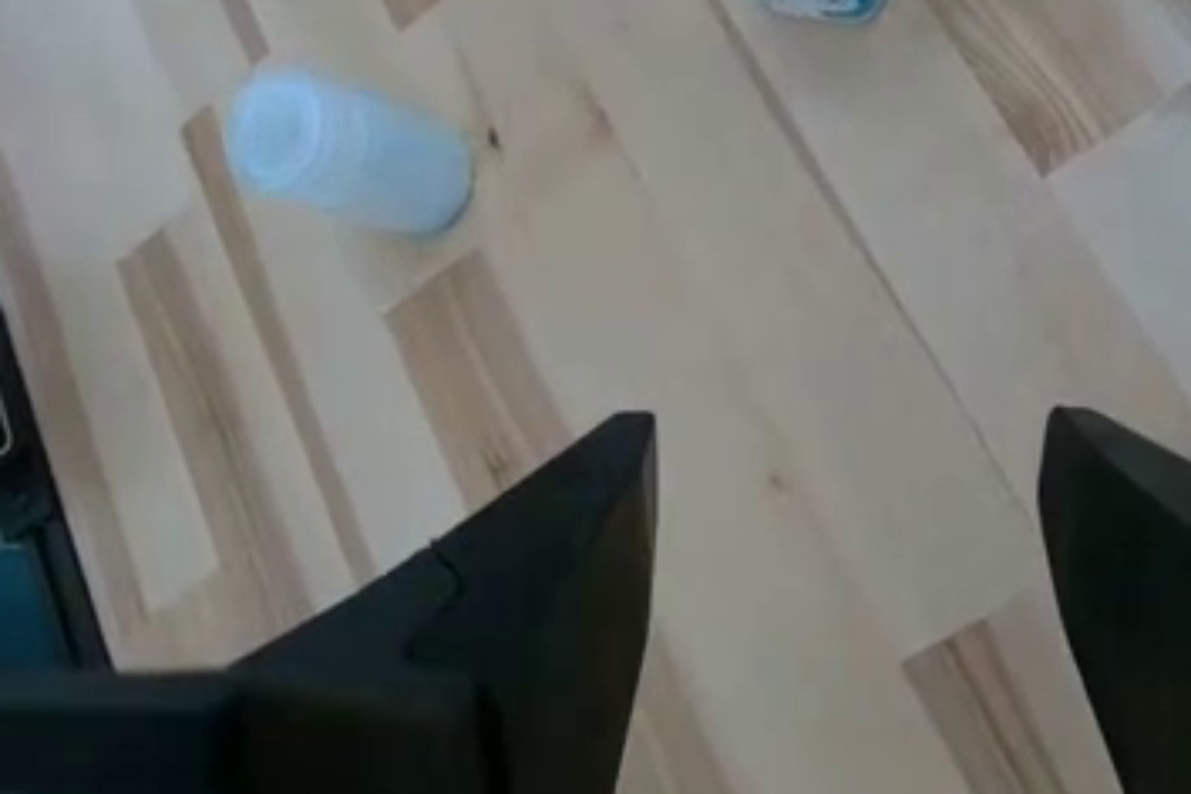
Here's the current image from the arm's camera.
[request] Would someone who claims the small bottle located at (351, 156) lies left of the image centre be mistaken?
[reply] no
[request] Would turning the camera left swing it toward or away from the small bottle located at (351, 156)?
[reply] toward
